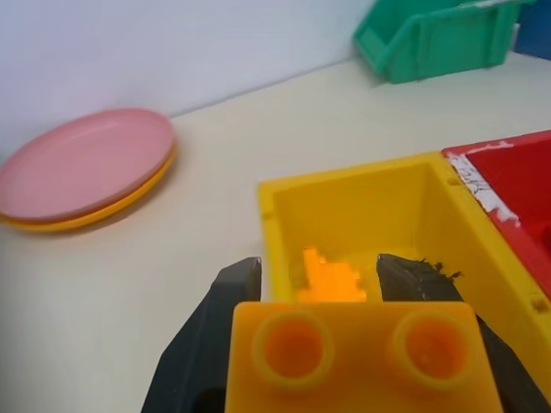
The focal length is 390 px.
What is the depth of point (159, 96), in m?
0.52
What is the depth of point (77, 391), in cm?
25.2
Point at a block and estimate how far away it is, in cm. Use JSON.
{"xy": [337, 383], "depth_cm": 5.6}
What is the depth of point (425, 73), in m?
0.49
